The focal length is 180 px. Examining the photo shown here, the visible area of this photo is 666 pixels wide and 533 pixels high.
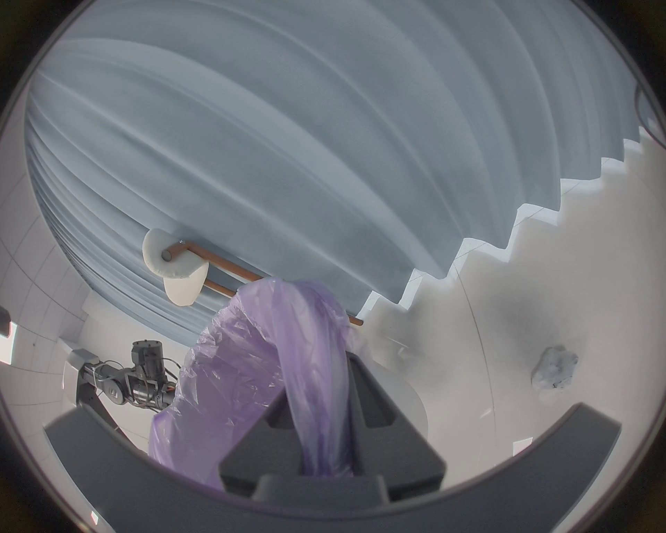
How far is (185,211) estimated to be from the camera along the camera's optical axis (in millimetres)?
398

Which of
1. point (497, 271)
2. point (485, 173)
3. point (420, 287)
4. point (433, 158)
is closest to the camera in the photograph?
point (485, 173)

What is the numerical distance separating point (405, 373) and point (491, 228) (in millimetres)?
471

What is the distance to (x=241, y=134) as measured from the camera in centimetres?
30.3

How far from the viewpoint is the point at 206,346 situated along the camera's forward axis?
161mm

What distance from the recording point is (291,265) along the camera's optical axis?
1.844 feet

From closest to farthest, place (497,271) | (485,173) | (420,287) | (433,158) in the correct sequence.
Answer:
(485,173), (433,158), (497,271), (420,287)

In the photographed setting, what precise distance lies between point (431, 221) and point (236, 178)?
0.45 m

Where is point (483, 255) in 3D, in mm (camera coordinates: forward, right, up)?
(427, 442, 34)

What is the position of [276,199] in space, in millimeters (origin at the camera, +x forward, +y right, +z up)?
(362, -119, 146)

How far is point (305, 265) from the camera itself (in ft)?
1.92

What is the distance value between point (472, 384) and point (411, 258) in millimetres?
389

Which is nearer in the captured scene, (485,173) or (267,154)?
(485,173)

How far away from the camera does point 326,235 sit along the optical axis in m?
0.42

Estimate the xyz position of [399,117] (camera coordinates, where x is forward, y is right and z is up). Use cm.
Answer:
(25.7, 12.3, 27.5)

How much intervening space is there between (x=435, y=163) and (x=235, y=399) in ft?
1.67

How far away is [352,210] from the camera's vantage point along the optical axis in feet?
1.44

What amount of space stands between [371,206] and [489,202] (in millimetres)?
270

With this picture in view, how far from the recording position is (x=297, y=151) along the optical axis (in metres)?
0.29

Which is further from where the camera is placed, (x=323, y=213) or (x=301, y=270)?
(x=301, y=270)

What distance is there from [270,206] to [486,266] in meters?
0.58

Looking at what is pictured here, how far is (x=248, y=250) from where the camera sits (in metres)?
0.49
